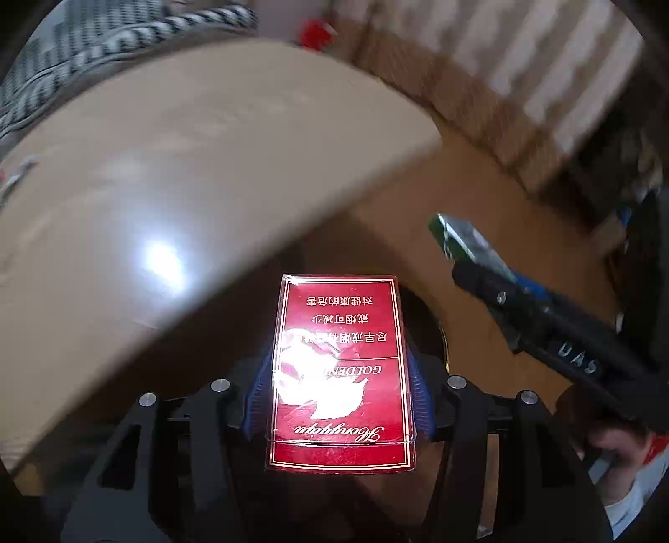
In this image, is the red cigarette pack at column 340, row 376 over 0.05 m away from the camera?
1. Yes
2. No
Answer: 1.
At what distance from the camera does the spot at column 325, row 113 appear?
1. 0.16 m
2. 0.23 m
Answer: 2.
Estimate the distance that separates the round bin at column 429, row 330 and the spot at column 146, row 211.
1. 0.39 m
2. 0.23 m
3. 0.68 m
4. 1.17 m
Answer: 1.
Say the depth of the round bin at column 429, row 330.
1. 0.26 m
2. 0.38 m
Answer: 2.
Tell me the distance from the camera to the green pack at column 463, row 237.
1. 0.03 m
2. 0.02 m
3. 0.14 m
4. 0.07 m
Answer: 3.
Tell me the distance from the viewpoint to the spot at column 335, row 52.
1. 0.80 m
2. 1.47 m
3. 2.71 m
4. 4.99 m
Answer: 2.
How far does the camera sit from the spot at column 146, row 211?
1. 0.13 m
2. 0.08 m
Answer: 1.
